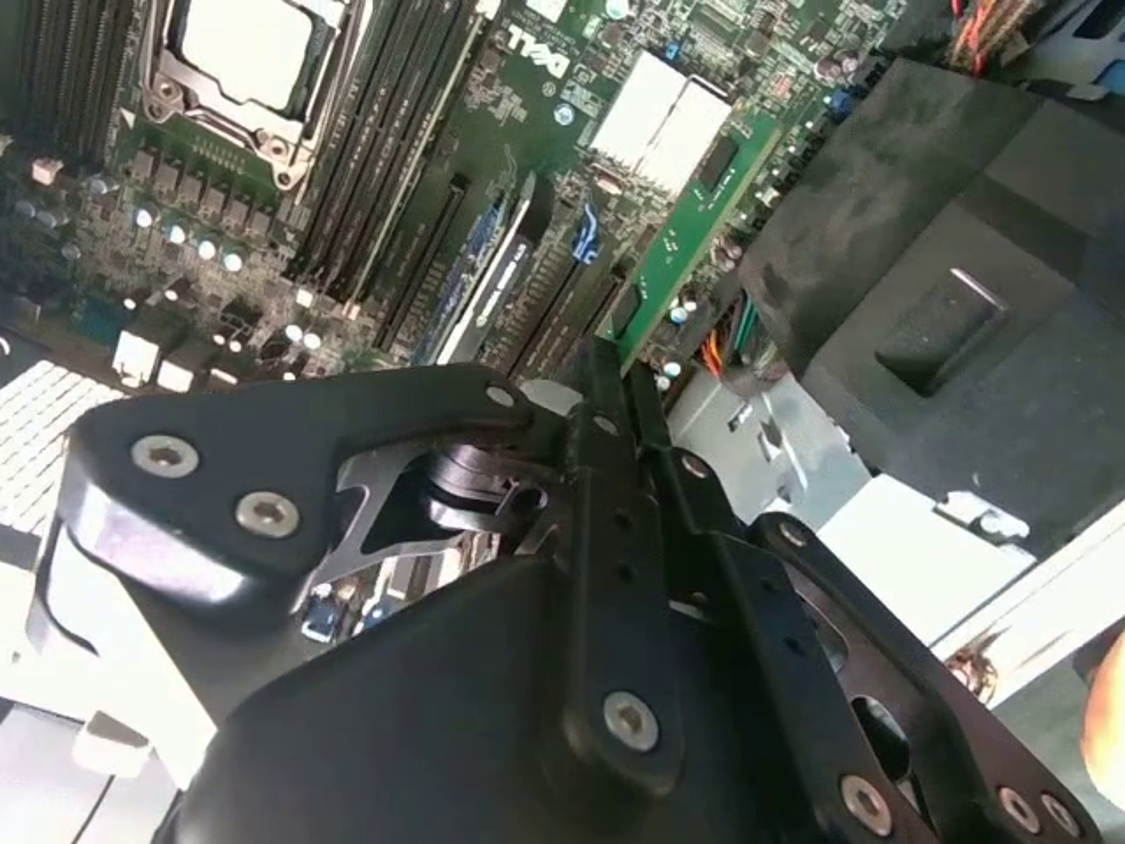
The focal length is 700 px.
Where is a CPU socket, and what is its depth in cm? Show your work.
Location: (255, 71)
Endpoints: (143, 95), (341, 95)
Size in the image = 341 - 143 = 198 px
Real size ≈ 8.3 cm
Depth = focal length · real size / size in the image = 700 · 8.3 / 198 = 29.3 cm
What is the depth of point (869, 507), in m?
0.209
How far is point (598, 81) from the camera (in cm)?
28.1
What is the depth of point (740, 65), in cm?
27.5
